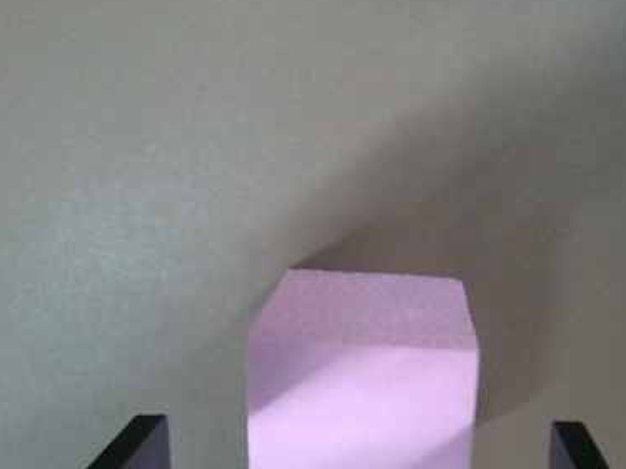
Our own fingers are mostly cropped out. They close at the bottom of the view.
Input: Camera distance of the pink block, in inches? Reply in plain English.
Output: Around 6 inches.
